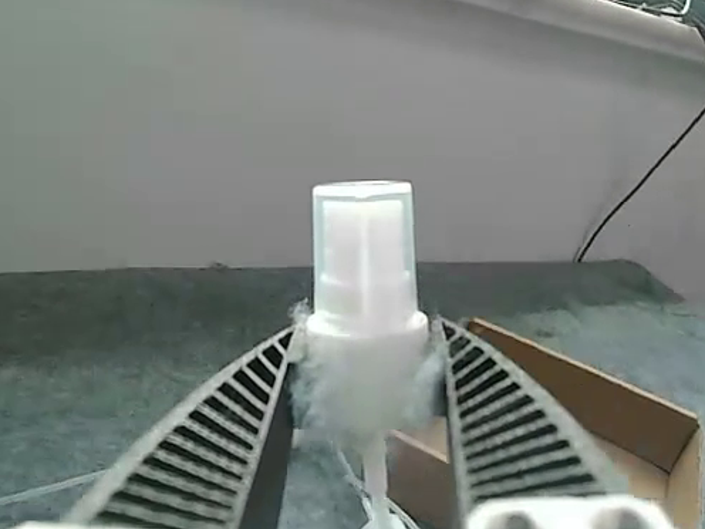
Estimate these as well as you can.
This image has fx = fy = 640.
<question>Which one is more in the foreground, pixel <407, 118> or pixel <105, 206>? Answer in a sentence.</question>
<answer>The nearer one is pixel <105, 206>.</answer>
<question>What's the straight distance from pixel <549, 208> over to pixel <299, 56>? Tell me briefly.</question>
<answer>Around 33 centimetres.</answer>
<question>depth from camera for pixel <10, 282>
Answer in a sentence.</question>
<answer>It's roughly 45 centimetres from the lens.</answer>
